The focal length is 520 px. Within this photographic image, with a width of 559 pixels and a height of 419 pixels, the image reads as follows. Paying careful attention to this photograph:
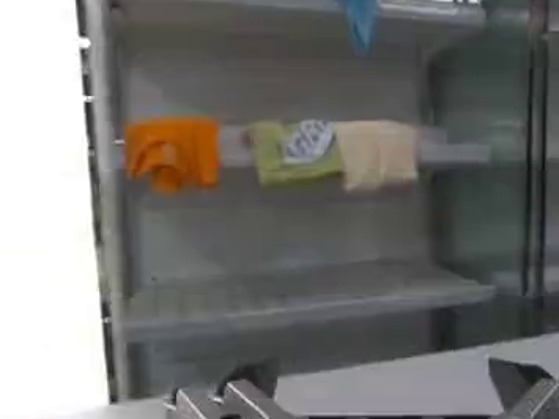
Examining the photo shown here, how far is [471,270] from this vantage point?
56.56 inches

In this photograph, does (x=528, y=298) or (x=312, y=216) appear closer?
(x=528, y=298)

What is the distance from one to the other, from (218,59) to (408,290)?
83.0cm

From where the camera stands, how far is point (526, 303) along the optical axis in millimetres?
1198

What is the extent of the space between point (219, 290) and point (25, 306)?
2.147 feet

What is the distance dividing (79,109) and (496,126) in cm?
117.3

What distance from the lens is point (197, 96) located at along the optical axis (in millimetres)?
1517

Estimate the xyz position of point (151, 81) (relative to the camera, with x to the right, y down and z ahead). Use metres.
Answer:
(-0.337, -0.345, 1.492)

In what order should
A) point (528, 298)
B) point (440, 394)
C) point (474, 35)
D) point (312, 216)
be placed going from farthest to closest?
point (312, 216) > point (474, 35) > point (528, 298) > point (440, 394)

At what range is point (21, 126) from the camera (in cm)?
160.5

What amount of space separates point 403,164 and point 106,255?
2.215ft

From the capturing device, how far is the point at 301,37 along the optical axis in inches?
57.51

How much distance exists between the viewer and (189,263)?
1.507m

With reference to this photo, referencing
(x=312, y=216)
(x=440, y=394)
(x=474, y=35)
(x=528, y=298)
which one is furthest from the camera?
(x=312, y=216)

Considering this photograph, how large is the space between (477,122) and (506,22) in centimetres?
26.0

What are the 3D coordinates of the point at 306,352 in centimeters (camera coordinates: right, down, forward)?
(8.3, 42.9, 154.4)

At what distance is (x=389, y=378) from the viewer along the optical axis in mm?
614

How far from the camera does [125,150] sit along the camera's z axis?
1118mm

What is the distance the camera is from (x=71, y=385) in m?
1.652

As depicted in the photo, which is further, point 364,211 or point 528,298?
point 364,211

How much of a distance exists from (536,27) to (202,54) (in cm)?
87.6

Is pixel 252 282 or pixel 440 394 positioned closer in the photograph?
pixel 440 394

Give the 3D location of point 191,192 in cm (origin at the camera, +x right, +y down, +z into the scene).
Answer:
(-23.7, -4.3, 149.6)
